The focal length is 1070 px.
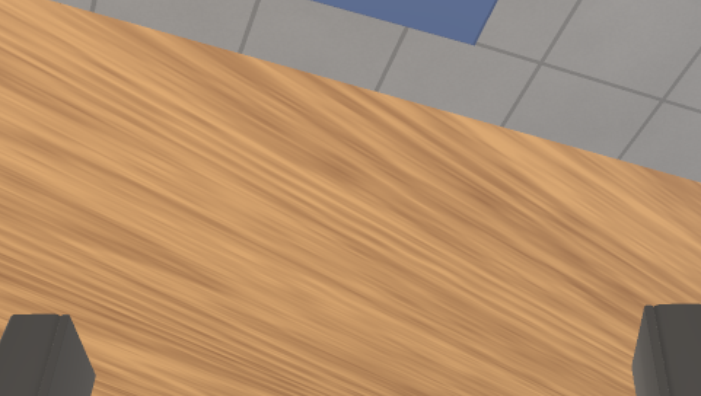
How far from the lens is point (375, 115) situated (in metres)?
0.29

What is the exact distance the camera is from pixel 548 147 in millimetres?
293

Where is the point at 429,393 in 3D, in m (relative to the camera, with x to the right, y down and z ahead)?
(0.028, 0.071, 0.387)

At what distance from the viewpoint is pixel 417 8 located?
211 mm

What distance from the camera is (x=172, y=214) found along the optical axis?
0.32 meters

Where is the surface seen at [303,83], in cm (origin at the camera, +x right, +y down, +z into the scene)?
(-1.2, -2.9, 27.8)

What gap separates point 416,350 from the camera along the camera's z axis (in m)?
0.37

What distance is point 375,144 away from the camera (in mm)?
294

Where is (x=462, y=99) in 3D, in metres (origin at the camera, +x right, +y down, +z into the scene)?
(0.029, -0.026, 0.278)

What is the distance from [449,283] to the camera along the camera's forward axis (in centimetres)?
33.8

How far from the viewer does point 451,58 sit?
0.27 meters

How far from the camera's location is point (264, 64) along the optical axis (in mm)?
274
